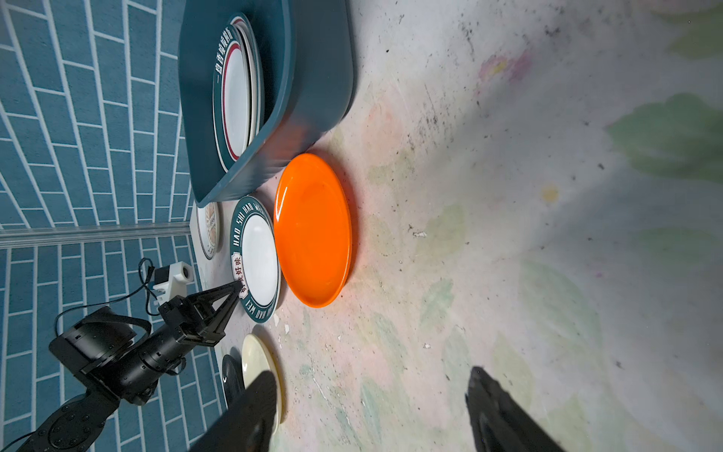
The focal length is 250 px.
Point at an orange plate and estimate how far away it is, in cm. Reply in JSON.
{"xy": [312, 220], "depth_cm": 28.4}
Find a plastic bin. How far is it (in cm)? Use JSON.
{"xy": [299, 30], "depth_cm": 16.7}
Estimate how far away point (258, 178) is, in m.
0.321
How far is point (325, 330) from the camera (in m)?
0.295
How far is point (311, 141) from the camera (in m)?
0.252
